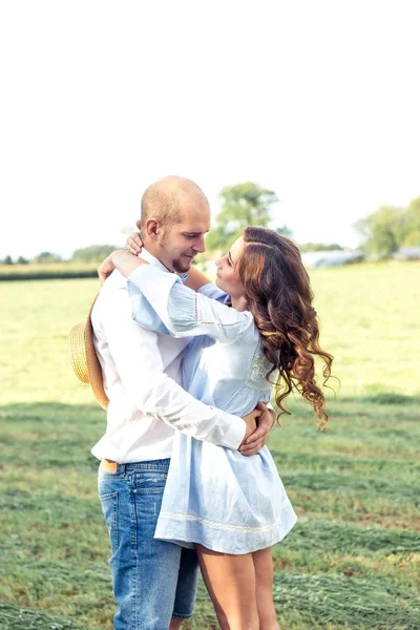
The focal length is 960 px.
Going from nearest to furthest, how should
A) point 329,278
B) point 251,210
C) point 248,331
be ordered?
point 248,331 → point 329,278 → point 251,210

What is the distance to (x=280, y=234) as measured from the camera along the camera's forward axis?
268cm

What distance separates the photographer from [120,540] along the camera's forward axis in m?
2.57

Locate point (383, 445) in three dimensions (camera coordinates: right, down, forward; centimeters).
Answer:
(136, 103, 751)

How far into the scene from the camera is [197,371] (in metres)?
2.59

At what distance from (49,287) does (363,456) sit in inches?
1228

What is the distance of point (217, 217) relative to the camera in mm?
54781

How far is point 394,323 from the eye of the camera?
18.6 m

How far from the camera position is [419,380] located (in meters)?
11.2

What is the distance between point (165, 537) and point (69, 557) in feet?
8.51

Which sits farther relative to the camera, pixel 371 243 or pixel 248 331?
pixel 371 243

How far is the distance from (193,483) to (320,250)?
45.2 metres

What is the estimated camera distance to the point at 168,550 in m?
2.54

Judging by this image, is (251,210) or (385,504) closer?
(385,504)

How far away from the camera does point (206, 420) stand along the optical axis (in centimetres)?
243

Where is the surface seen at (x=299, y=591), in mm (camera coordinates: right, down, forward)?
(408, 1257, 4344)

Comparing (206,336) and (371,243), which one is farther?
(371,243)

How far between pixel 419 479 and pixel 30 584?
2.99m

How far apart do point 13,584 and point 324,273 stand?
118ft

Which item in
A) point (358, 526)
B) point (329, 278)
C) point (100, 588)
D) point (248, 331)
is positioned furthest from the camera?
point (329, 278)

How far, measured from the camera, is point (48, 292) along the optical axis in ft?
112

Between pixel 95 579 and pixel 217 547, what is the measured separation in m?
2.21

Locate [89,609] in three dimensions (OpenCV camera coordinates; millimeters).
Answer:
(-524, 1284, 4168)
